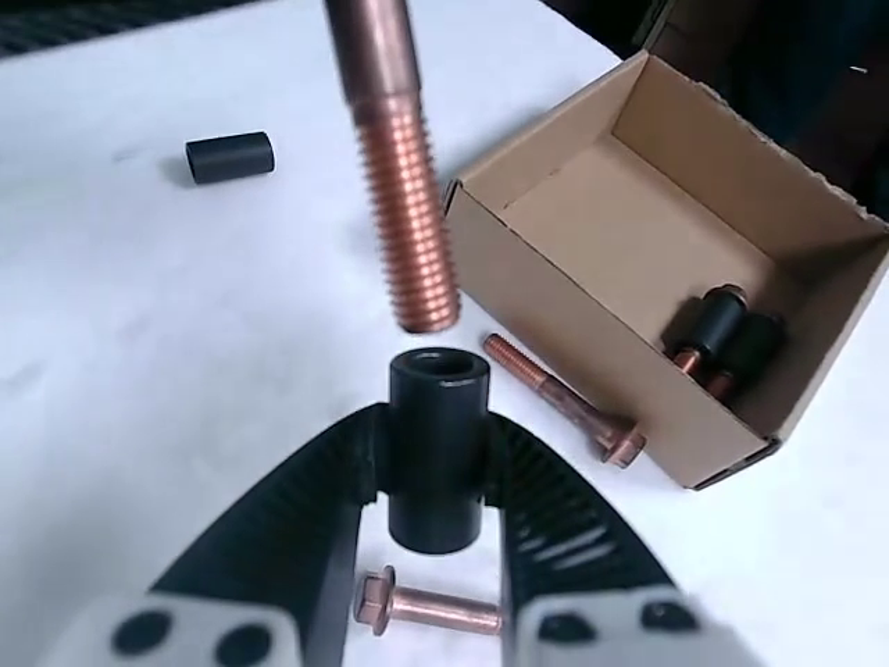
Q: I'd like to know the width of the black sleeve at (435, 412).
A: 20 mm
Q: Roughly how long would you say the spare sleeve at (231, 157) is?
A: 36 mm
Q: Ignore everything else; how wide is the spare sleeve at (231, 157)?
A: 18 mm
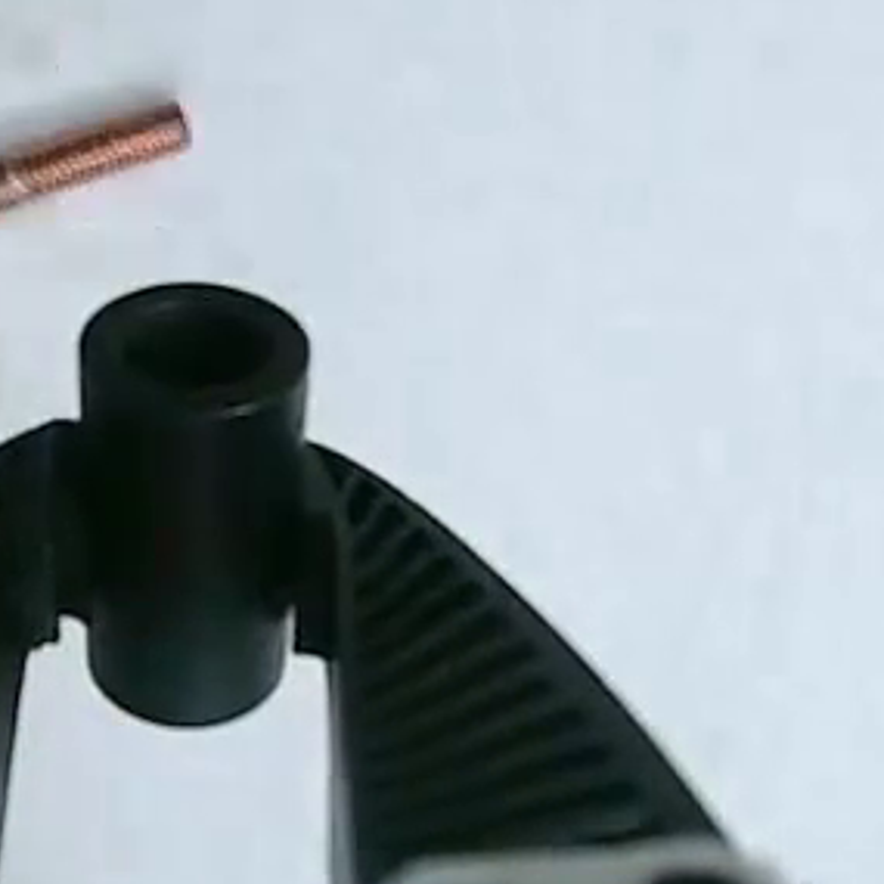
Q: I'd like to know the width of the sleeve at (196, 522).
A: 24 mm
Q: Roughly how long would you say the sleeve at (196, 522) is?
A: 43 mm
